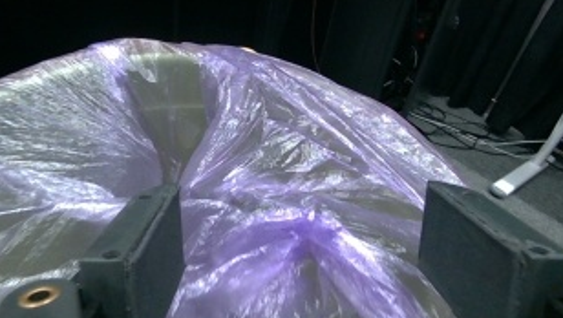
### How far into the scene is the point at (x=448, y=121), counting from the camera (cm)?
200.4

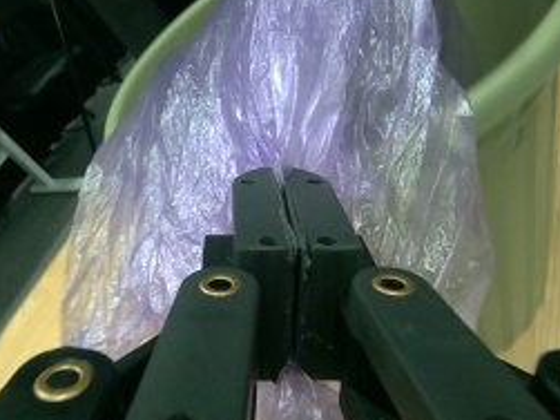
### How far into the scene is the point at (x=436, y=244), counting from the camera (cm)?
10.7

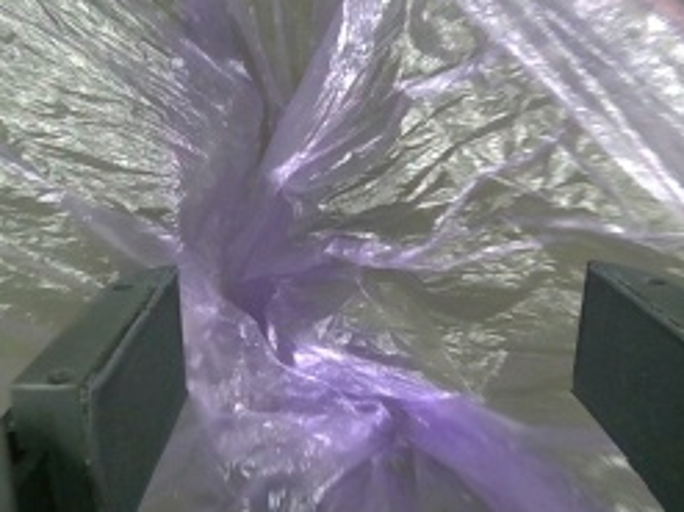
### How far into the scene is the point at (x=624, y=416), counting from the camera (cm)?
8.8

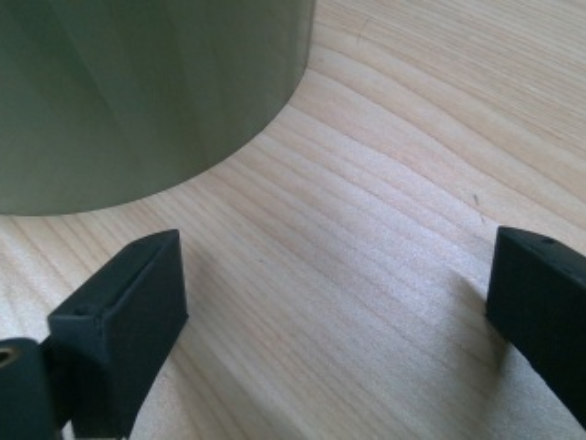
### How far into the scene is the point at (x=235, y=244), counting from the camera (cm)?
11.2

